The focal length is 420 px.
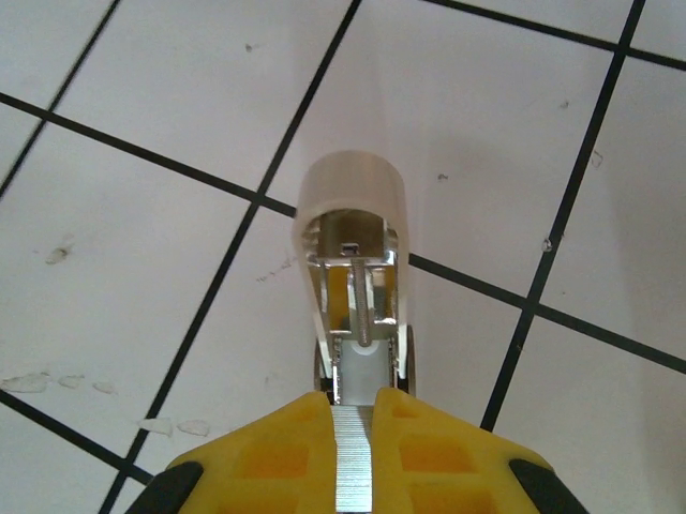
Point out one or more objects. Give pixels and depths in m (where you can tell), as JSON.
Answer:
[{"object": "stapler", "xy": [352, 214], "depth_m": 0.077}, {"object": "staples", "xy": [352, 471]}]

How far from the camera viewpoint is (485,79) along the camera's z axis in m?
0.154

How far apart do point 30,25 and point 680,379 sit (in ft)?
0.923

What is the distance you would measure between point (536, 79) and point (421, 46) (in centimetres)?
4.4

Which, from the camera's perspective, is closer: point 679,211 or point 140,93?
point 679,211

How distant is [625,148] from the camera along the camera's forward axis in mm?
143

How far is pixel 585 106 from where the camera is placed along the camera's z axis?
0.148 meters

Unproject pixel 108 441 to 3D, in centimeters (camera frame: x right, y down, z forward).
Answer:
(-7.8, 6.0, 14.0)

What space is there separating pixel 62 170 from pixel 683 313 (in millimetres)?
225

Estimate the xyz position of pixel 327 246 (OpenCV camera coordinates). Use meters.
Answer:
(-0.003, -0.003, 0.078)

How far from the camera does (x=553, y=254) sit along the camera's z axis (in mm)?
138

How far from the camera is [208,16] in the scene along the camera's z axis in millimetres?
174

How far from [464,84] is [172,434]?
0.159 m

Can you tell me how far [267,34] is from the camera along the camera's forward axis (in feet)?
0.555

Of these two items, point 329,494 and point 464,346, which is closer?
point 329,494

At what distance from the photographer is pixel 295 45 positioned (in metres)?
0.166

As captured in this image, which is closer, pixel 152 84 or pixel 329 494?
pixel 329 494

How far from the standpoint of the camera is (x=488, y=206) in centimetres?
14.4
